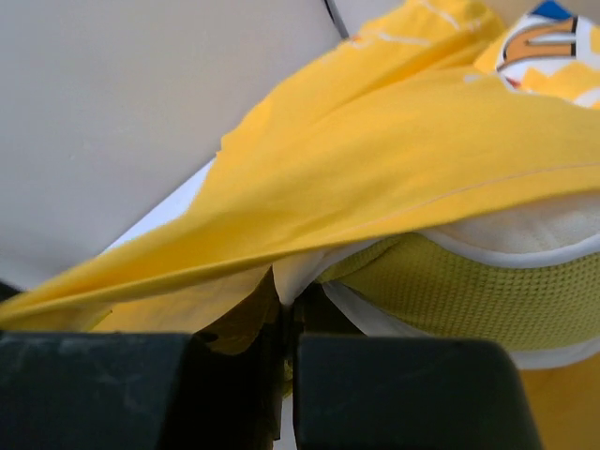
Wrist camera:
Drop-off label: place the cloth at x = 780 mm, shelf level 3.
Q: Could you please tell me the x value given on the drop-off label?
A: 780 mm
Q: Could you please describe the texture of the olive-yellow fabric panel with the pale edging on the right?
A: A fine waffle-like mesh
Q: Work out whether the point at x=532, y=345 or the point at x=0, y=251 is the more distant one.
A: The point at x=0, y=251.
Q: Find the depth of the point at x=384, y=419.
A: Approximately 3 cm.
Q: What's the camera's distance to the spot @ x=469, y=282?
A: Approximately 11 cm.
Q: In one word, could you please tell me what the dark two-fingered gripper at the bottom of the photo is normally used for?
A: Grasping
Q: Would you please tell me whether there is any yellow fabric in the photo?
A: Yes, there is yellow fabric.
